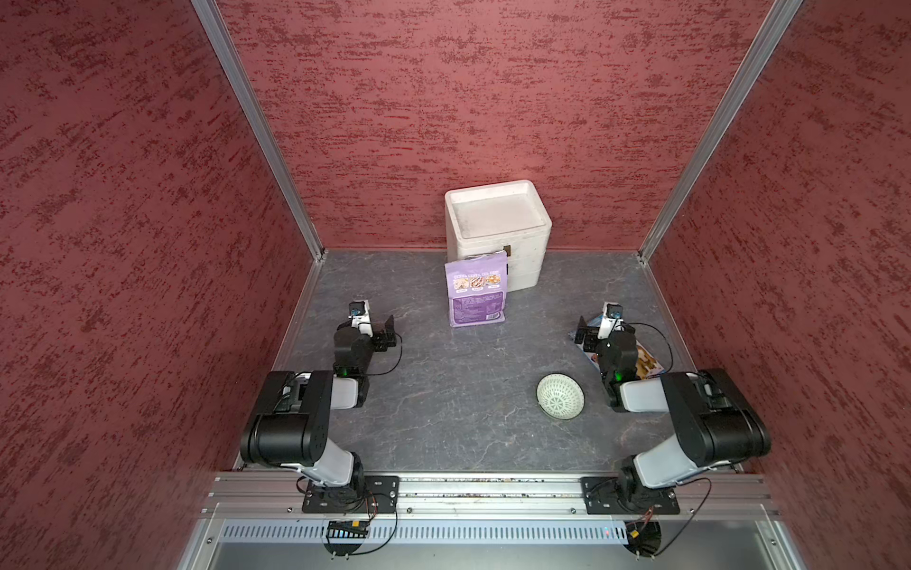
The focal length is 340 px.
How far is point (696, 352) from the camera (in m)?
1.009
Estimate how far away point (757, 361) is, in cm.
79.6
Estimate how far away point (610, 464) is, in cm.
80.0
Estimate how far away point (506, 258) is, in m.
0.929
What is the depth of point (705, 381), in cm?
53.8
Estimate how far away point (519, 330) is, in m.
1.034
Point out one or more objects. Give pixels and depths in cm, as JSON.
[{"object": "white three-drawer foam cabinet", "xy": [514, 218], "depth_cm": 98.8}]
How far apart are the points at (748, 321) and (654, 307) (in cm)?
28.0
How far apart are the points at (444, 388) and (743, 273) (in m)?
0.797
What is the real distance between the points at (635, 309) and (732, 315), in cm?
26.3
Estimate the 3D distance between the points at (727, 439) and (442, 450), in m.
0.574
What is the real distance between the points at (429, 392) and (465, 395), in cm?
9.5
